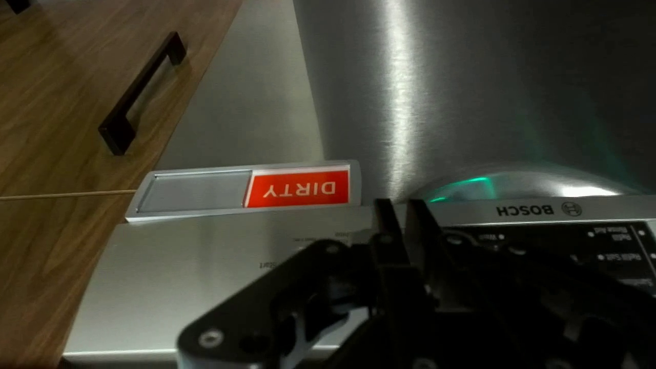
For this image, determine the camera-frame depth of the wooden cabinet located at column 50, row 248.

30.1 centimetres

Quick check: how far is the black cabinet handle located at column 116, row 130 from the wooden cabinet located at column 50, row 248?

12.9 centimetres

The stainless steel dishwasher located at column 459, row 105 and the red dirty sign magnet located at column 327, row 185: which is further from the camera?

the stainless steel dishwasher

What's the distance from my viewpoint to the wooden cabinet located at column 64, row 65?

54.5 centimetres

